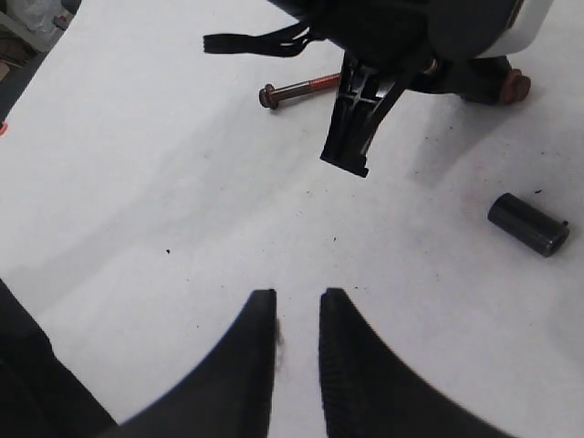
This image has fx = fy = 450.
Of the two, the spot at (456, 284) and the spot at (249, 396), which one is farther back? The spot at (456, 284)
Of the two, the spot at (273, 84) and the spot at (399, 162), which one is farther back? The spot at (273, 84)
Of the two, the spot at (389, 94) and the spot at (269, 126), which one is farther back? The spot at (269, 126)
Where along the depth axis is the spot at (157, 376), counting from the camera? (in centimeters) 31.3 cm
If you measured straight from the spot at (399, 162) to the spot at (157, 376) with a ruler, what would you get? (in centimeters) 22.0 cm
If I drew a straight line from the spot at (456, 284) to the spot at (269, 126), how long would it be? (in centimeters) 19.2 cm
